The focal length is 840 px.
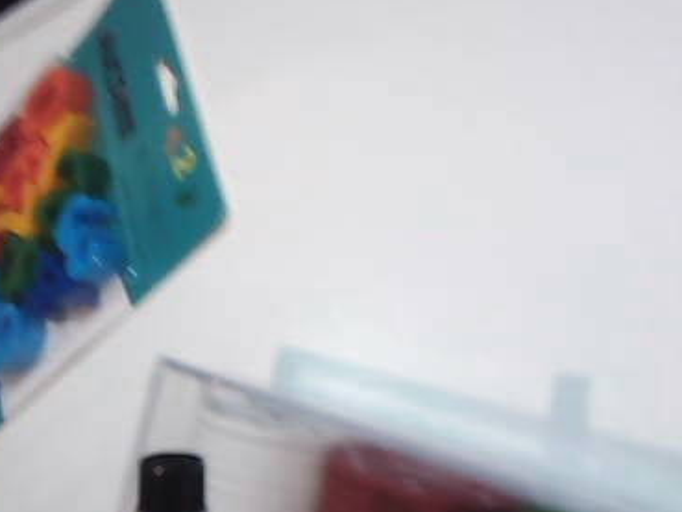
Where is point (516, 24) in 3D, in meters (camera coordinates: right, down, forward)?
(0.039, -0.052, 0.200)

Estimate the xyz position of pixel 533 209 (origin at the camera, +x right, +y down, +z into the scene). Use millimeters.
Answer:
(41, -10, 185)

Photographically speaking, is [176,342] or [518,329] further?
[176,342]

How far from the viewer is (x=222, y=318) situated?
0.241 m

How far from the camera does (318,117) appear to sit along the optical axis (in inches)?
9.26

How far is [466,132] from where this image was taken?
20.2 cm

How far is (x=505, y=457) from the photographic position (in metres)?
0.175

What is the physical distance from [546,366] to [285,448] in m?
0.055

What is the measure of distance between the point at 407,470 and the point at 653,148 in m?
0.079

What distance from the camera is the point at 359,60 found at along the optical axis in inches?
9.07

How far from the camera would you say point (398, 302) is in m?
0.202

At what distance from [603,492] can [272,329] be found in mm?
97

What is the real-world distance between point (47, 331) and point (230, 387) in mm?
102

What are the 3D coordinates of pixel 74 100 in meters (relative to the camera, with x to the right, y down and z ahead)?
(-0.100, -0.059, 0.313)

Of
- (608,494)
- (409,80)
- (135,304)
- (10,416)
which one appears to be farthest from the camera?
(10,416)

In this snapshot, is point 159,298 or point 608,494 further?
point 159,298

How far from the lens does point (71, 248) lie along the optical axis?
28.1 cm

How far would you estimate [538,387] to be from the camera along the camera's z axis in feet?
0.572

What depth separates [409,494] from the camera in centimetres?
14.2

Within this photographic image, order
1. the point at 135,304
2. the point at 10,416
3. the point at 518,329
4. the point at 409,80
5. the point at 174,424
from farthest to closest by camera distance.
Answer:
the point at 10,416, the point at 135,304, the point at 174,424, the point at 409,80, the point at 518,329

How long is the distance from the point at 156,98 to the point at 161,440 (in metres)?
0.119

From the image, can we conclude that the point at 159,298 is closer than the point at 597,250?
No

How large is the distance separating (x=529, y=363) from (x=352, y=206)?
6.5 cm
